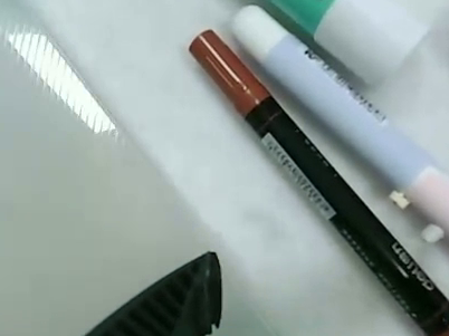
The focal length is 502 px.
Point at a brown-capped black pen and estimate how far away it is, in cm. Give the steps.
Position in the image: (324, 192)
Edges: (318, 210), (348, 185)
Apparent size = sqrt((348 - 318)^2 + (210 - 185)^2) = 39 px
Actual size ≈ 1.1 cm
Distance = focal length * actual size / apparent size = 502 * 1.1 / 39 = 14.2 cm
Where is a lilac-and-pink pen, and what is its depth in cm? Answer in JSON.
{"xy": [357, 115], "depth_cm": 13.8}
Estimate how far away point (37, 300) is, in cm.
17.2
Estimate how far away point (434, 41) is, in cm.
14.1
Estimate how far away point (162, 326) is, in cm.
10.5
